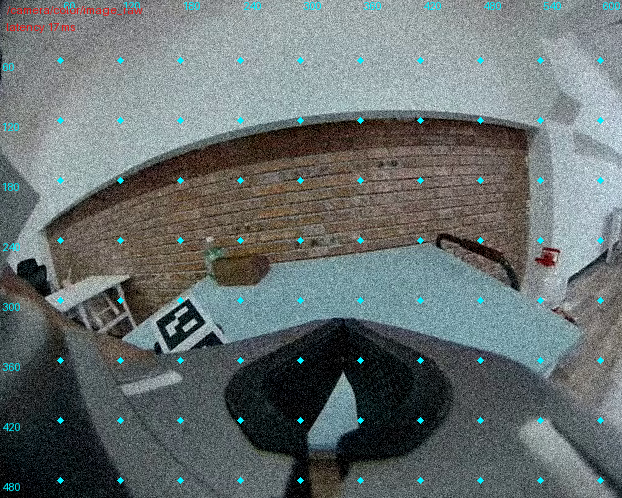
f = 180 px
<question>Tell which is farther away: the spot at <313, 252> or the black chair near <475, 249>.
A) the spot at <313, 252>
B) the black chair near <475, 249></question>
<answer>A)</answer>
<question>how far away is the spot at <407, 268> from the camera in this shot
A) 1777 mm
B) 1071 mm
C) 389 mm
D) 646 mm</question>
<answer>D)</answer>
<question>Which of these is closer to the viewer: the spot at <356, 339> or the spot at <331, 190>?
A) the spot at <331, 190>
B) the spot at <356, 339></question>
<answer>B)</answer>
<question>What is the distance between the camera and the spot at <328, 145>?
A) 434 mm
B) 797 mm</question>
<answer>B)</answer>
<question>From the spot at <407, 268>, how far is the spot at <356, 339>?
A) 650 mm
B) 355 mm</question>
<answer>A)</answer>
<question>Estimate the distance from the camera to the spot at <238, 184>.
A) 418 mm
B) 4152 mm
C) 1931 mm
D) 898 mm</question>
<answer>D)</answer>
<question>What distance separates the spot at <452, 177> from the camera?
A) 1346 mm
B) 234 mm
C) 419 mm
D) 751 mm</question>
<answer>D)</answer>
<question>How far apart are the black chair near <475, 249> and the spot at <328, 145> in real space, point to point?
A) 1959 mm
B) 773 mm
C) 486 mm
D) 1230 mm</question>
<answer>B)</answer>
